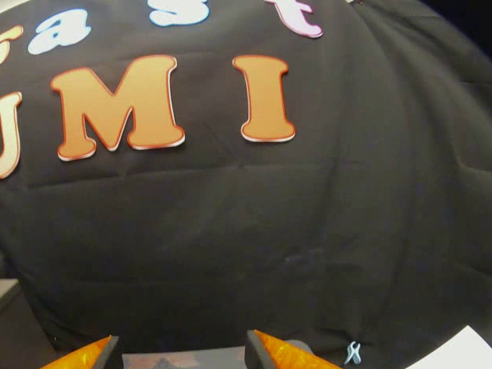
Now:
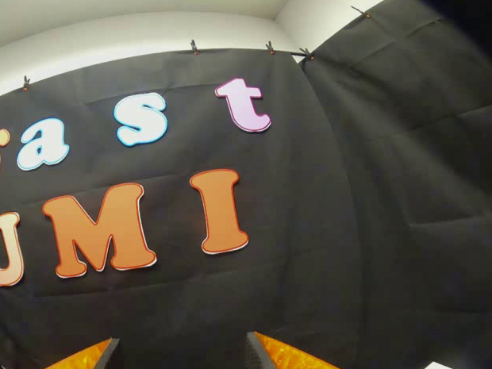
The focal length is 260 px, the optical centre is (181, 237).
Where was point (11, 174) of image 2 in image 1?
[19, 60]
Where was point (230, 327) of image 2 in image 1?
[261, 236]
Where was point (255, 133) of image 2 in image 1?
[306, 37]
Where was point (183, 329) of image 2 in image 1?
[205, 234]
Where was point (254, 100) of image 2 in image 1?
[304, 13]
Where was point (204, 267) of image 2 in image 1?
[240, 157]
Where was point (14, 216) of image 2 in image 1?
[16, 96]
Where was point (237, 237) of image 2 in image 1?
[283, 127]
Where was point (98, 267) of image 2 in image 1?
[111, 144]
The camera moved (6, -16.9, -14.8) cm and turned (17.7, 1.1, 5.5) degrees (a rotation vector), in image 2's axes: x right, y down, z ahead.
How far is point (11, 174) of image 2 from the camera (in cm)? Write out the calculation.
Same point in image 1: (19, 60)
Lens distortion: too large to triangulate
Depth ≈ 90.1 cm
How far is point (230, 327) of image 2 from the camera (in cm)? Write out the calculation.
Same point in image 1: (261, 236)
Lens distortion: too large to triangulate
Depth ≈ 91.0 cm
